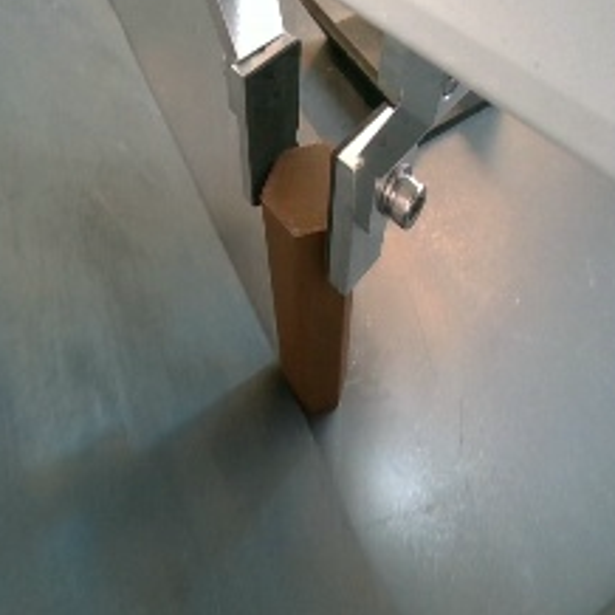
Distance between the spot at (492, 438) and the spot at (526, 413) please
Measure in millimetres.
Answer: They're about 21 mm apart.
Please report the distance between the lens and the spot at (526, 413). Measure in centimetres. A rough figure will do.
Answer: Maybe 22 cm.
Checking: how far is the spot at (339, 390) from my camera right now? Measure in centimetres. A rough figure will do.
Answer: The depth is 21 cm.
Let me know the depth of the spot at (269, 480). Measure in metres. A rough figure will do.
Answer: That's 0.17 m.
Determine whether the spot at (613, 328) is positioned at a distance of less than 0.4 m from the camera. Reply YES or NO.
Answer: YES
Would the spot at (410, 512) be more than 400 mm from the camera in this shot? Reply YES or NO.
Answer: NO
